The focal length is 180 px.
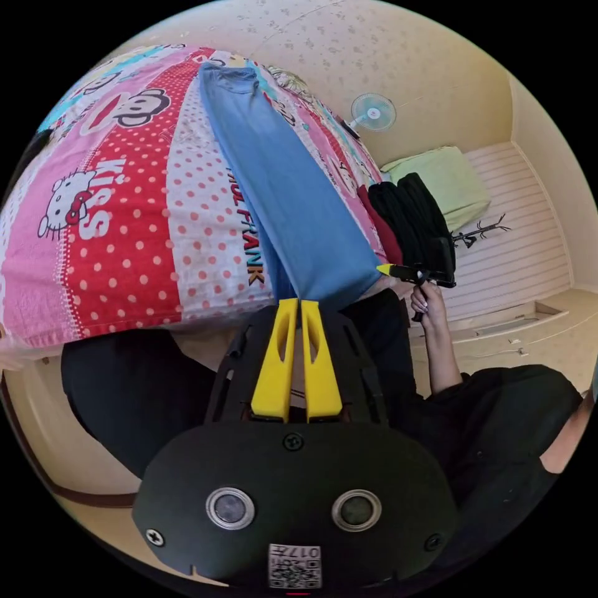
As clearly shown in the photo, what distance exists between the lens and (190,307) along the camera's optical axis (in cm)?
15.8

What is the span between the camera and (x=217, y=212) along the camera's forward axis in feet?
0.542

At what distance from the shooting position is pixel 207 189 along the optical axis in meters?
0.159

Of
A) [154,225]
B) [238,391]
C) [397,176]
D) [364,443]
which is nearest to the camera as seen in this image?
[364,443]

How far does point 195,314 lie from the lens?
0.166m

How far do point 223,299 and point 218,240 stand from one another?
0.208 ft

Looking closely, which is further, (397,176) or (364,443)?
(397,176)

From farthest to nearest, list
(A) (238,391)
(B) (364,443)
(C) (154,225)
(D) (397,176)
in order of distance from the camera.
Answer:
(D) (397,176), (C) (154,225), (A) (238,391), (B) (364,443)

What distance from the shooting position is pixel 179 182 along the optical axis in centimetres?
13.6

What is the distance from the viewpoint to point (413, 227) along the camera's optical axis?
51.0cm

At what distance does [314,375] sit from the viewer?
0.074 meters

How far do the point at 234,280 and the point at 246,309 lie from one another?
44 millimetres

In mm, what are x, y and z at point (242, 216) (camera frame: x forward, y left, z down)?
(187, 71, -106)

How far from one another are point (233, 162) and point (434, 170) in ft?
8.005

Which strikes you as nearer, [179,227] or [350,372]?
[350,372]

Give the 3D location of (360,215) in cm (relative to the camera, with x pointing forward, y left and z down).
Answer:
(48.0, -18.1, -27.7)

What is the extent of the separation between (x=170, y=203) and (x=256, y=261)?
11.7 cm

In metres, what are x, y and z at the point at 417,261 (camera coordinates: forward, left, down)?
(0.523, -0.399, -0.154)

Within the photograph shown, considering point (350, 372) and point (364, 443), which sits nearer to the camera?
point (364, 443)

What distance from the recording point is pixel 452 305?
6.773 feet

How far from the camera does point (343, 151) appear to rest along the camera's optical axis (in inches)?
24.56

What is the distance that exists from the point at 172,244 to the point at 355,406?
0.610ft
